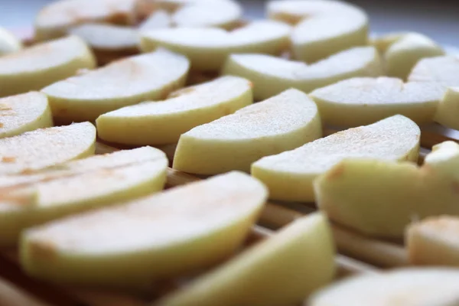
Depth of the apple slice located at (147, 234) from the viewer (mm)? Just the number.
226

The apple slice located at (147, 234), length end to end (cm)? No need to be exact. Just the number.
6

